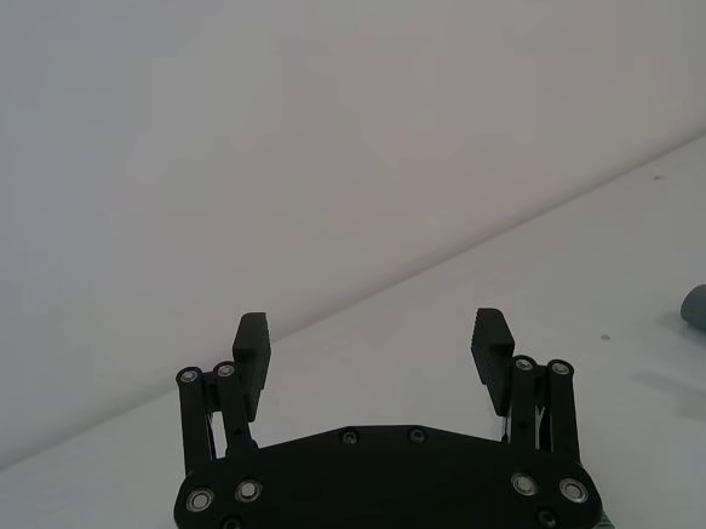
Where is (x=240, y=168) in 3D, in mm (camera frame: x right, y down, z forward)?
(-85, -72, 362)

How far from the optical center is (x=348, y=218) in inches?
17.06

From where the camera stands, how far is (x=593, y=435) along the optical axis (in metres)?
0.267

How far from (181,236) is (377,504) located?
302 millimetres

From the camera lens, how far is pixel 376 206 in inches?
17.54

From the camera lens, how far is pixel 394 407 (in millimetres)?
319

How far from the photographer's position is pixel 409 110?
16.74 inches

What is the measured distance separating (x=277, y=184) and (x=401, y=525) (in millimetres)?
322

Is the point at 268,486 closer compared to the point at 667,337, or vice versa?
the point at 268,486

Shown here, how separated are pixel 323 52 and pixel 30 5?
7.31 inches

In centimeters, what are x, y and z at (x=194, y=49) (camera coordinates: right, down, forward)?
(-10.4, -14.2, 31.4)

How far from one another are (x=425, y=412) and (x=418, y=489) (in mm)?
219

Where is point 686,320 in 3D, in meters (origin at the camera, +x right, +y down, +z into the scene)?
(0.238, 0.040, 0.334)

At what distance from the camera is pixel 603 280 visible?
1.347 feet

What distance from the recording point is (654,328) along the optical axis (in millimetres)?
343

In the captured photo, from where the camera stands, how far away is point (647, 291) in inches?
15.11

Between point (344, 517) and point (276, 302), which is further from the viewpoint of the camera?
point (276, 302)

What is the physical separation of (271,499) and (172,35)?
0.987 feet

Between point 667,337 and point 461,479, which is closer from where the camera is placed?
point 461,479

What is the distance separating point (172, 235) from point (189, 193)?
0.034 meters

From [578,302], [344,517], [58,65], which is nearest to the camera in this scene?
[344,517]

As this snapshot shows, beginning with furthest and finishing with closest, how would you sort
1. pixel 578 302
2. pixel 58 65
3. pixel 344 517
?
1. pixel 578 302
2. pixel 58 65
3. pixel 344 517

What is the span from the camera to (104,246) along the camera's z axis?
0.334 m
